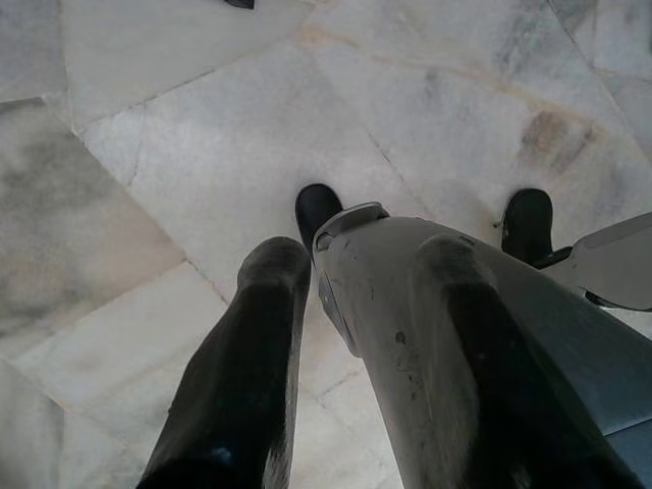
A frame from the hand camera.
Prompt: Along the viewing direction, how far away is the marble floor at <204, 154>?
Response: Close to 56.8 cm.

Prompt: what depth is pixel <88, 233> at
Response: I'd estimate 58.0 cm.

Prompt: Please report the distance between the lens and pixel <16, 65>.
Response: Estimated at 53.6 cm.

Prompt: In this photo, does pixel <551, 226> lie less than 26 cm from the point the shot was taken from? Reply YES or NO.
Response: NO.

